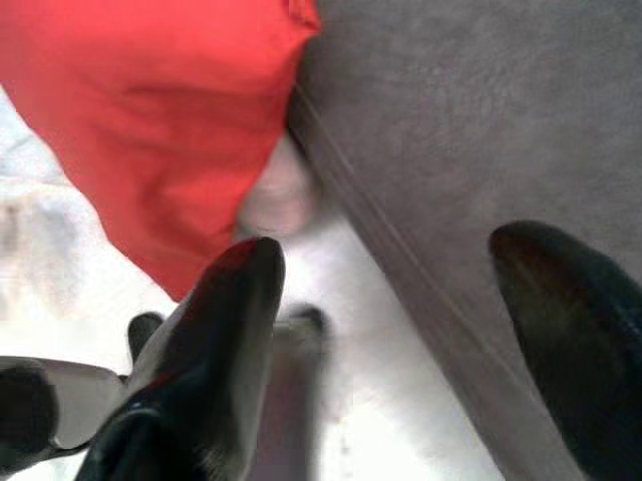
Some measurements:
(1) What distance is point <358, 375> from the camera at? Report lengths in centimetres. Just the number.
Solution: 65.9
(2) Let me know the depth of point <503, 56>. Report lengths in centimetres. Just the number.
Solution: 22.6
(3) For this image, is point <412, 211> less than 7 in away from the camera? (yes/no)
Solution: No.
